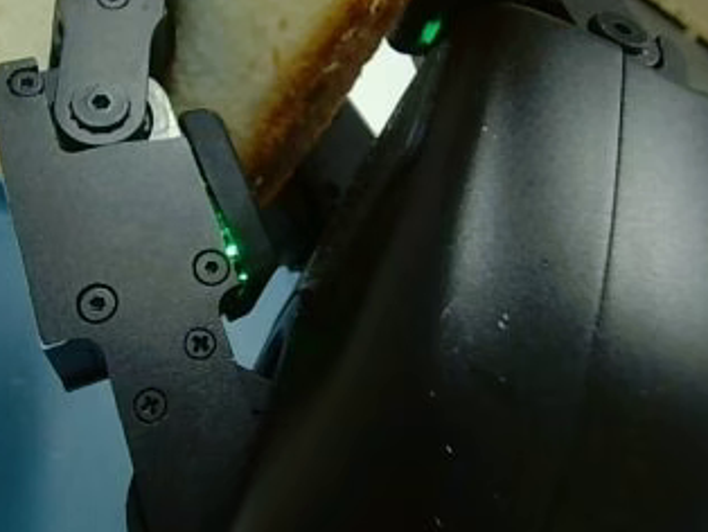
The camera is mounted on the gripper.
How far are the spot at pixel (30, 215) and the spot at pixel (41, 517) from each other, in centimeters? 13.5 centimeters.
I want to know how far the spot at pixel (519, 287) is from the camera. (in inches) 2.5 inches.
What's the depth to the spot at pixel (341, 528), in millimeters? 58 millimeters.
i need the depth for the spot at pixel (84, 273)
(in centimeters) 7.1 centimeters.
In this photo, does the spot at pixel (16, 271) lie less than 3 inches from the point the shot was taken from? No.
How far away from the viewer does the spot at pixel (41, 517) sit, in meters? 0.177 meters.
